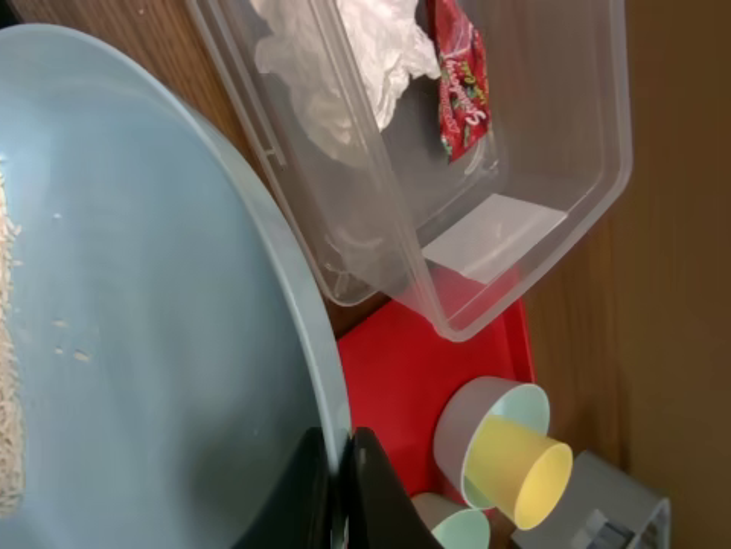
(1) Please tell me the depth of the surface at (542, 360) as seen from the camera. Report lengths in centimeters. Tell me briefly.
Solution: Depth: 54.0 cm.
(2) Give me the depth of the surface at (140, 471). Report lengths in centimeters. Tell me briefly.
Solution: Roughly 14.4 cm.
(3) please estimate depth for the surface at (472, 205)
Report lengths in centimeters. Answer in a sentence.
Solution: That's 36.9 cm.
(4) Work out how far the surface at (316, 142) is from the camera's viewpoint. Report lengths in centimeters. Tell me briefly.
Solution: Depth: 28.6 cm.
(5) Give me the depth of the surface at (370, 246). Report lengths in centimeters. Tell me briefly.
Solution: Estimated at 32.8 cm.
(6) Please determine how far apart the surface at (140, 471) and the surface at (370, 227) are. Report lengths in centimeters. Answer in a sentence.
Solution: They're about 21.2 cm apart.
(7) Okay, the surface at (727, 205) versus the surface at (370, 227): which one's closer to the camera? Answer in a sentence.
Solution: That would be the surface at (370, 227).
